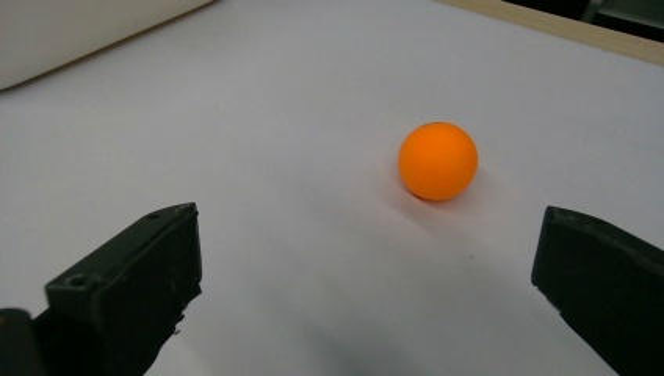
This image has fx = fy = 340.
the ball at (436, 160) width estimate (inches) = 1.5
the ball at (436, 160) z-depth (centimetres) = 16.5
